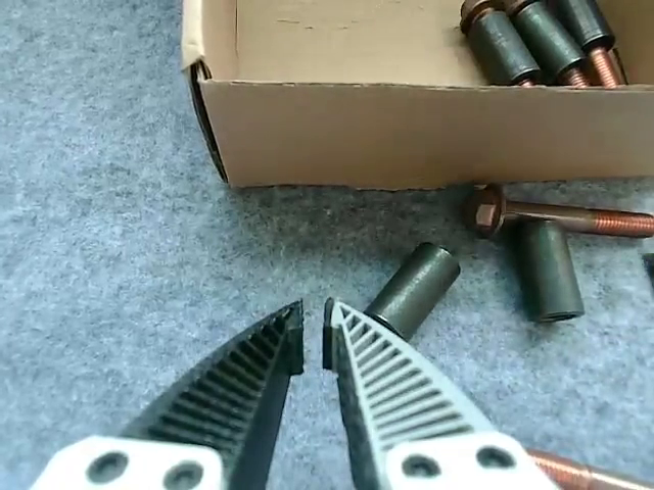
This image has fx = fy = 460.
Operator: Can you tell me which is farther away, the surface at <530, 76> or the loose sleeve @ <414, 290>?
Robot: The surface at <530, 76>
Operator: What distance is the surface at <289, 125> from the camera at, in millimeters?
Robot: About 130 mm
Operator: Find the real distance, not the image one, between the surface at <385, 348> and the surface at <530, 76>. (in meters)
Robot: About 0.131 m
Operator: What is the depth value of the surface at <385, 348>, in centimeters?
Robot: About 10.2 cm
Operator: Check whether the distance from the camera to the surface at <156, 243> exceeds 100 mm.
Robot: Yep
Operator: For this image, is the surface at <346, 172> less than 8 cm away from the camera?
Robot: Nope
